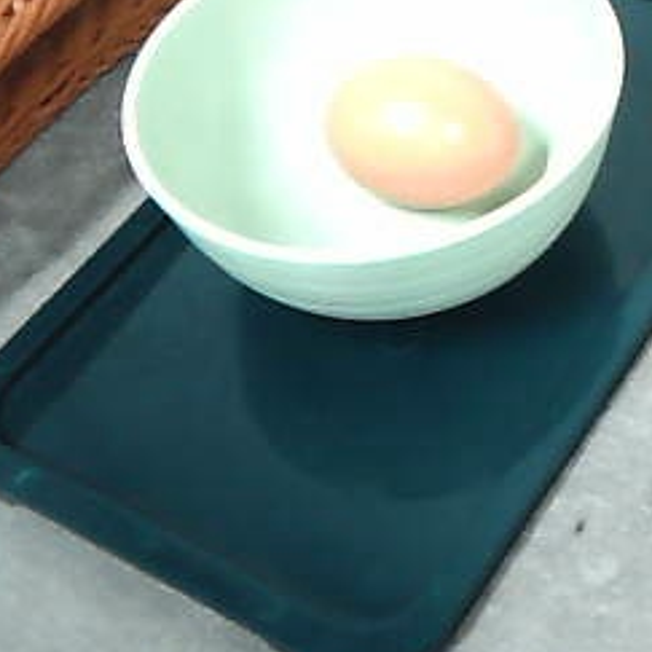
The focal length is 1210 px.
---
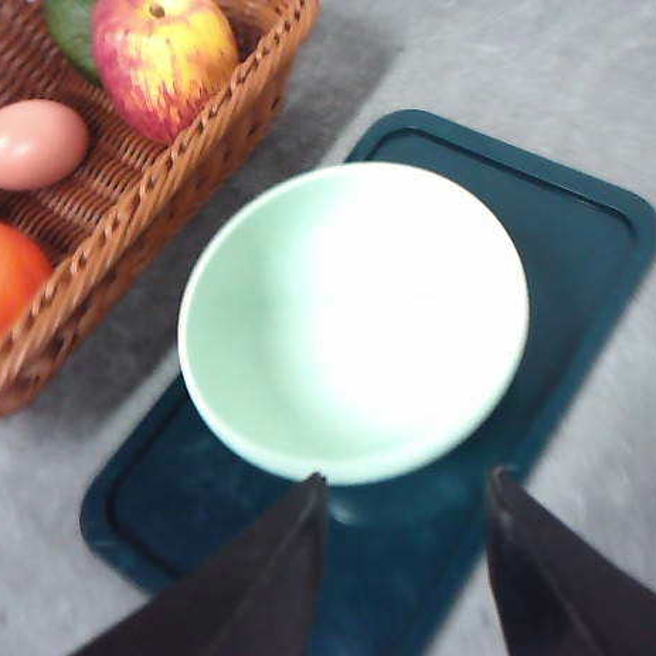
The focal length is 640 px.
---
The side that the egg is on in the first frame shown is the right.
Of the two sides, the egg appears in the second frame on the left.
